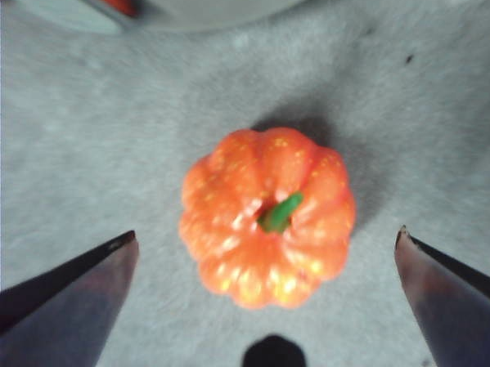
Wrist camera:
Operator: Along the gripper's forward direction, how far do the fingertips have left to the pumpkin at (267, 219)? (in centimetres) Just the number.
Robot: 1.4
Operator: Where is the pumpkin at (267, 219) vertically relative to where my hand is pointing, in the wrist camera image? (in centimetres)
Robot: 0.1 up
